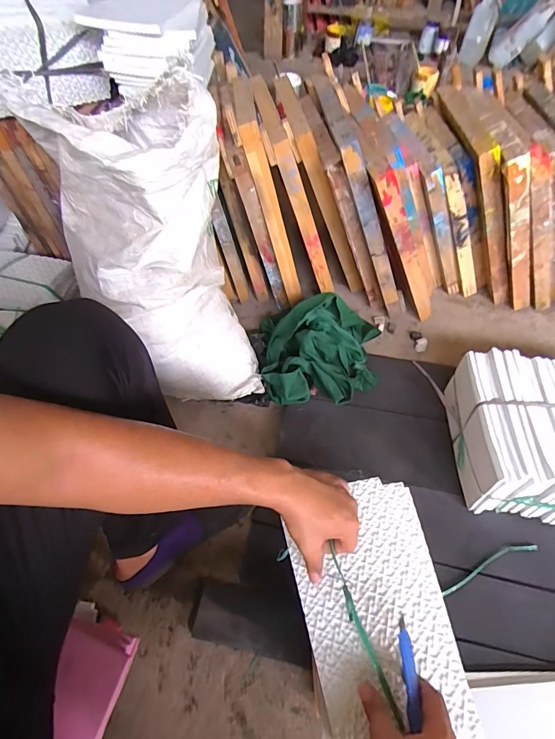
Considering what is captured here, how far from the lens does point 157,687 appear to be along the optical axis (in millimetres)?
601

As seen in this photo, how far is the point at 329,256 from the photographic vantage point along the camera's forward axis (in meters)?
1.173

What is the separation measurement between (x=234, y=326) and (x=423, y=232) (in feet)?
1.752

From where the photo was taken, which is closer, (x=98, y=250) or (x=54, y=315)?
(x=54, y=315)

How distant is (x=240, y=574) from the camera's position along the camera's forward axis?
70.5 cm

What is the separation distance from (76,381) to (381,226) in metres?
0.724

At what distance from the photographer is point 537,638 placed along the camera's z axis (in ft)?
2.137

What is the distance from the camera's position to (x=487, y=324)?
112.2cm

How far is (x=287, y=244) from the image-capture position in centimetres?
97.0

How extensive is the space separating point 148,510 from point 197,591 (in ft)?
1.289

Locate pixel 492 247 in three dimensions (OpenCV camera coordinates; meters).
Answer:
(0.537, -0.303, 1.021)

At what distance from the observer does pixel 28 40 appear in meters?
0.698

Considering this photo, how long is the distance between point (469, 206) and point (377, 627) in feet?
3.074

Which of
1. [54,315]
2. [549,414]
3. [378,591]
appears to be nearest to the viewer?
[54,315]

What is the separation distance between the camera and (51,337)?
421mm

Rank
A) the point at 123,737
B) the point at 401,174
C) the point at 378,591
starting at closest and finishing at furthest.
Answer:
the point at 378,591 → the point at 123,737 → the point at 401,174

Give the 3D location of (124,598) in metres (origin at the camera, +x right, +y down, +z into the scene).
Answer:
(-0.271, 0.405, 0.679)

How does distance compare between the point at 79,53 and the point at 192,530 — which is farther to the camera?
the point at 79,53

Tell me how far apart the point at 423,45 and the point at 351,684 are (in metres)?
2.833

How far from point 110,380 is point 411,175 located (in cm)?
80.6

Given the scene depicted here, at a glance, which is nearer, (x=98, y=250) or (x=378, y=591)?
(x=378, y=591)

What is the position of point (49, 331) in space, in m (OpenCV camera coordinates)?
(-0.247, -0.041, 0.422)

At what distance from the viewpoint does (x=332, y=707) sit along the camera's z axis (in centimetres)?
42.8
